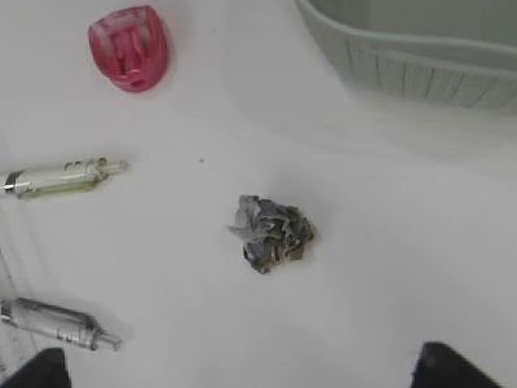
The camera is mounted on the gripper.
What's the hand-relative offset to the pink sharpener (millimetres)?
50 mm to the left, then 24 mm up, then 234 mm forward

